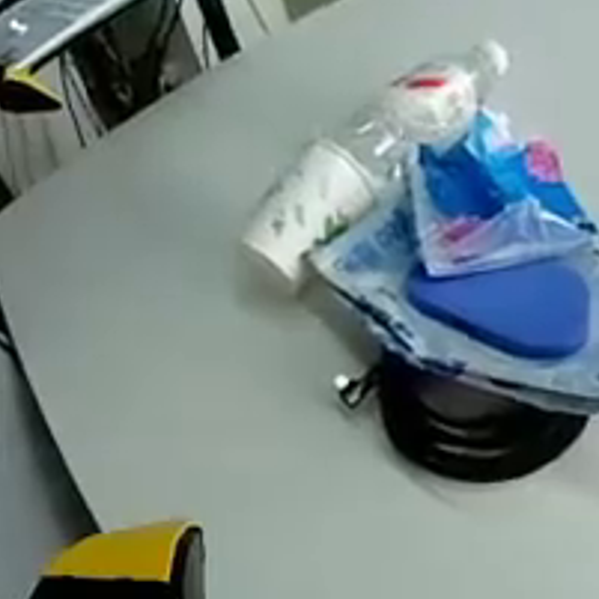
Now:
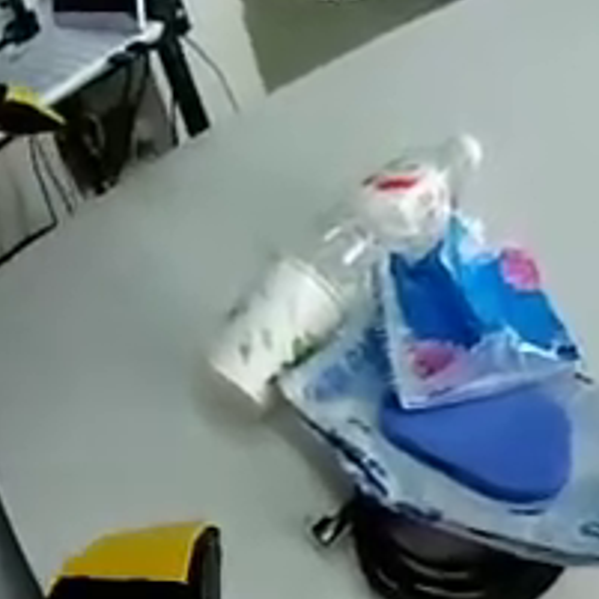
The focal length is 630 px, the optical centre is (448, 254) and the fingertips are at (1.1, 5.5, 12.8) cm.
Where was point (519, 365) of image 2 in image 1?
[541, 235]
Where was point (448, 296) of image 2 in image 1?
[474, 179]
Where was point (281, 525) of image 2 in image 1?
[310, 395]
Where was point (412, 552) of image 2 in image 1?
[437, 413]
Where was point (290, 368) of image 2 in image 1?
[322, 244]
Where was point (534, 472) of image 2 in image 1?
[554, 332]
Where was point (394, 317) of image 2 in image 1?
[422, 199]
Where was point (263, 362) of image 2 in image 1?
[295, 237]
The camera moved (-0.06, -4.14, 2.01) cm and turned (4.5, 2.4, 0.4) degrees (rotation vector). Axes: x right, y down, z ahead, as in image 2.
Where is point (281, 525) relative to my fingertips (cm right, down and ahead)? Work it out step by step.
In image 1: (310, 395)
Lens distortion: too large to triangulate
Depth by eye ≈ 30.9 cm
Right of the camera ≈ -9.0 cm
Down from the camera ≈ 14.7 cm
Offset = (right, down, depth) - fingertips = (-9.0, 14.7, 30.9) - (1.1, 5.5, 12.8) = (-10.1, 9.2, 18.1) cm
Between the fingers? no
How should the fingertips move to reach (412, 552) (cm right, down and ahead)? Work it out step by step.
In image 1: (437, 413)
Lens distortion: too large to triangulate
Depth by eye ≈ 27.7 cm
Right of the camera ≈ -1.7 cm
Down from the camera ≈ 14.3 cm
Offset = (right, down, depth) - fingertips = (-1.7, 14.3, 27.7) - (1.1, 5.5, 12.8) = (-2.8, 8.8, 14.9) cm
Between the fingers? no
